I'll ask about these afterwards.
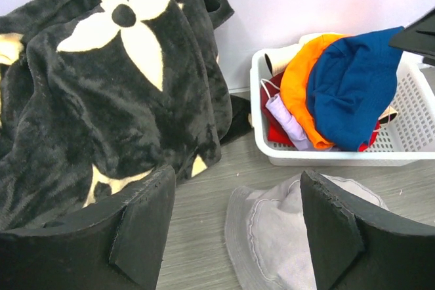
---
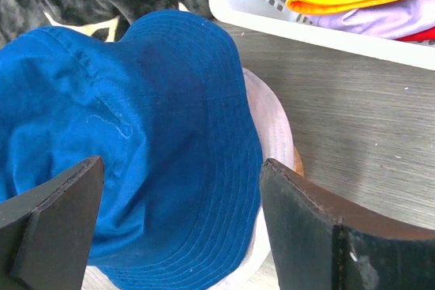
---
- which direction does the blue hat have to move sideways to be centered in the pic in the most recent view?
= right
